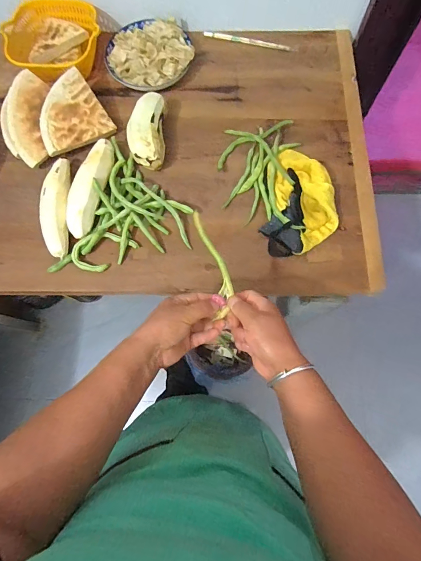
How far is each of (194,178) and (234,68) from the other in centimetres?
27.0

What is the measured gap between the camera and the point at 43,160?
2.046 ft

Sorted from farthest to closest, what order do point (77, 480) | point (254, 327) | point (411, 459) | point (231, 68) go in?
1. point (411, 459)
2. point (231, 68)
3. point (254, 327)
4. point (77, 480)

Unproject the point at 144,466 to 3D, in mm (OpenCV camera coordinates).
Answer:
(-68, 189, 363)

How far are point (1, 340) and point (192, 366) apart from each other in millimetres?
616

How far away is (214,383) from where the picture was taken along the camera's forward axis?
3.288 ft

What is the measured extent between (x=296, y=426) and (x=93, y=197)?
1.541 ft

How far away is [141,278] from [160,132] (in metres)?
0.268

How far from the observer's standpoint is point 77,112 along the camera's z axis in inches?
24.37

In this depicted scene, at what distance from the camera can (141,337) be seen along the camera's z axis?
39.5cm

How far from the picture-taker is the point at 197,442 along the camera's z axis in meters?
0.417

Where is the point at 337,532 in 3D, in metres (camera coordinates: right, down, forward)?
(0.106, 0.209, 0.293)

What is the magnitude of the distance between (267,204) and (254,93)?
0.257 meters

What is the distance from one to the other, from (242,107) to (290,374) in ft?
1.781

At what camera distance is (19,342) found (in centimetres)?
116.2

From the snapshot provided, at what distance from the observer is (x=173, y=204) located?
592 mm

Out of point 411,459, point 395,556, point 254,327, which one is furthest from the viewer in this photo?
point 411,459

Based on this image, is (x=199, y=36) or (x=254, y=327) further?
(x=199, y=36)

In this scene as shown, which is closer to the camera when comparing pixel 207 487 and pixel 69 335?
pixel 207 487

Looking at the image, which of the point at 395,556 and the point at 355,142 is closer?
the point at 395,556

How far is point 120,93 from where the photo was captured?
698 mm

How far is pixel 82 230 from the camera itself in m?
0.586

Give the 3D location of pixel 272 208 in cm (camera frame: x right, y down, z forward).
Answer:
(11.1, -13.1, 59.6)
